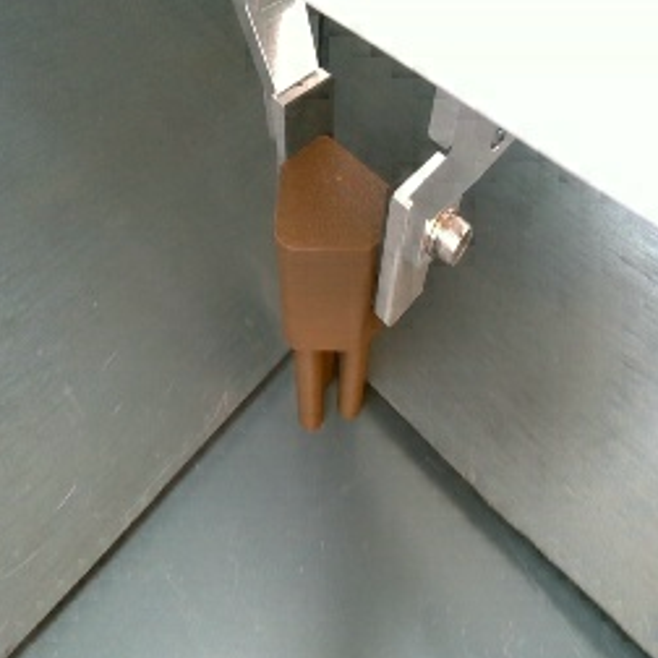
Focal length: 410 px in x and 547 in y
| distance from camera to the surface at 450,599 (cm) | 17 |
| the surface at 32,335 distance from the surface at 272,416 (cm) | 10 |
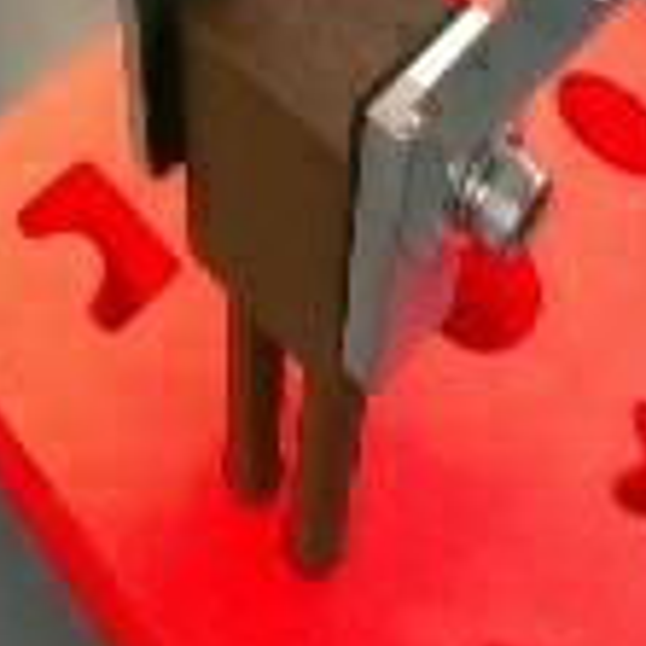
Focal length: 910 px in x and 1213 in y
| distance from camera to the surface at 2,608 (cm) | 24 |
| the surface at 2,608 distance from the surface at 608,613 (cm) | 16 |
